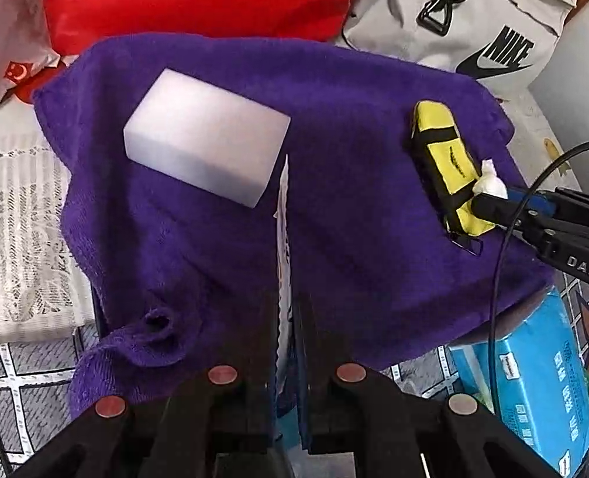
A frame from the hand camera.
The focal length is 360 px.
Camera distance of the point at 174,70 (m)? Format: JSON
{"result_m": 0.180}
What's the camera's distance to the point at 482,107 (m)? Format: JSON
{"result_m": 0.293}
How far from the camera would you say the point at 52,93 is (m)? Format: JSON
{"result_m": 0.176}
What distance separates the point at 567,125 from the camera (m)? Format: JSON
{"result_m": 0.513}
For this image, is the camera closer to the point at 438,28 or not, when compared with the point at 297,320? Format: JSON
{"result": false}
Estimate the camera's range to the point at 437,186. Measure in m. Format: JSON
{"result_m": 0.239}
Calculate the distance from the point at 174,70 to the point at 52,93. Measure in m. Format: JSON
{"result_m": 0.085}
